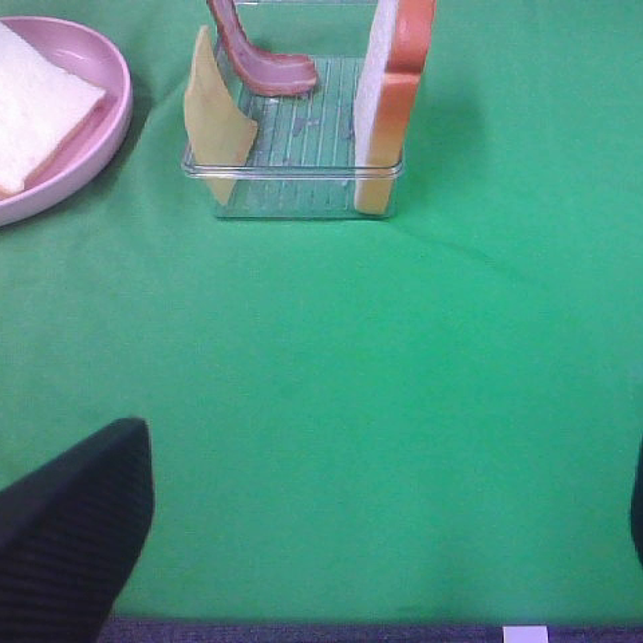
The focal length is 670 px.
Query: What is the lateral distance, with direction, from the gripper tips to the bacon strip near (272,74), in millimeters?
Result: Seen from the wrist camera, the bacon strip near (272,74) is offset from the fingertips by 86 mm to the left.
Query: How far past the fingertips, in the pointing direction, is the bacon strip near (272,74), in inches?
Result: The bacon strip near (272,74) lies ahead of the gripper tips, along the gripper axis, by 17.1 in.
